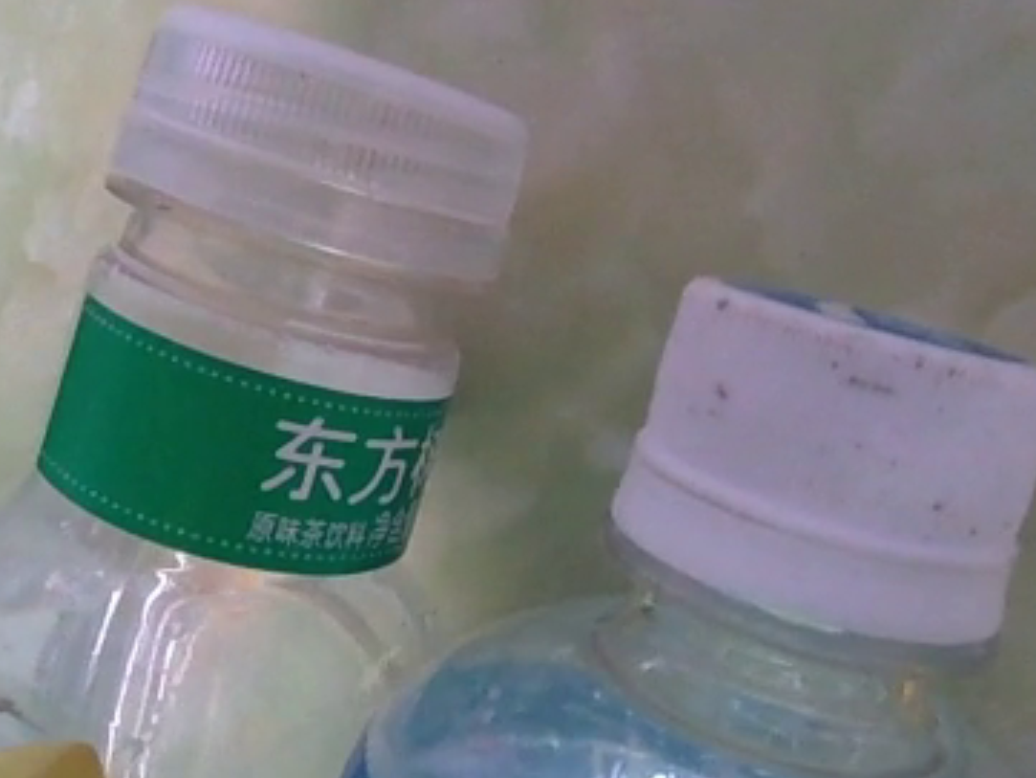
1. What is the camera-relative position of the white-capped bottle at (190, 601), in m, with the axes x right, y down, z forward?
-0.036, 0.024, 0.108
